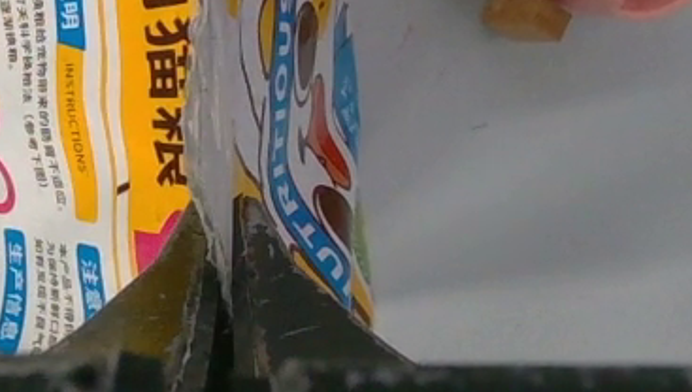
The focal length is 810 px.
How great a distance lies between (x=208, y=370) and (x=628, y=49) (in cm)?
47.0

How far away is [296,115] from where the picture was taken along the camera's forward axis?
0.202 meters

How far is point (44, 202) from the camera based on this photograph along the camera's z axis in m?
0.191

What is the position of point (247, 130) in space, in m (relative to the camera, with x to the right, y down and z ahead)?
(-0.020, -0.013, 0.165)

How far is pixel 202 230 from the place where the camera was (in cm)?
11.9

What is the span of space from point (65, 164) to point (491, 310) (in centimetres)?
34.6

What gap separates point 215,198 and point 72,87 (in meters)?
0.063

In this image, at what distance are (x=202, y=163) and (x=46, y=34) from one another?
6.8 cm

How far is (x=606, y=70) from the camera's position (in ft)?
1.613

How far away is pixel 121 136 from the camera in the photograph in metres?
0.172

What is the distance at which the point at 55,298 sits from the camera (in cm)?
19.5

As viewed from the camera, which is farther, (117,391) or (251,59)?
(251,59)

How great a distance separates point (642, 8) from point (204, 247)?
375mm

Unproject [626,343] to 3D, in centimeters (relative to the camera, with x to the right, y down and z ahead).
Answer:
(16.9, 8.9, 53.8)

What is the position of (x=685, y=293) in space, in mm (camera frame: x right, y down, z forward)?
(209, 59, 551)

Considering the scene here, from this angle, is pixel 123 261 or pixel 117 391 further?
pixel 123 261

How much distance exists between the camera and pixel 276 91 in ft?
0.607

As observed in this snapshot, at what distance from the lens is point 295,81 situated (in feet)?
0.647

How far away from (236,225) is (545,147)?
0.384 m

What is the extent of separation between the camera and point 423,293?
0.467m
